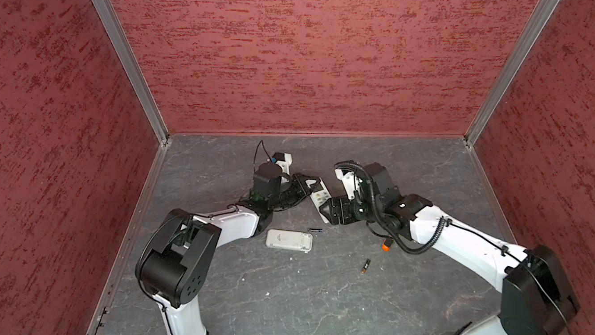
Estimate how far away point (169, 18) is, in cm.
92.5
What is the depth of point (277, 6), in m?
0.885
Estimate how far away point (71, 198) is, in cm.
78.3
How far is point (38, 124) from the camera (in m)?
0.685
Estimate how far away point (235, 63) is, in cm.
102.7
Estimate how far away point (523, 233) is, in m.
0.993
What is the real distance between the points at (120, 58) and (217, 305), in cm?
78.4
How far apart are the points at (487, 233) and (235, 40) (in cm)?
82.5
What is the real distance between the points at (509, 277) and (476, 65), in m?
0.816
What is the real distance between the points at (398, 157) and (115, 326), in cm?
100.2
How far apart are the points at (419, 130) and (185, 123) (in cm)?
91.3
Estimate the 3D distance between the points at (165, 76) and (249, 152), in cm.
37.8
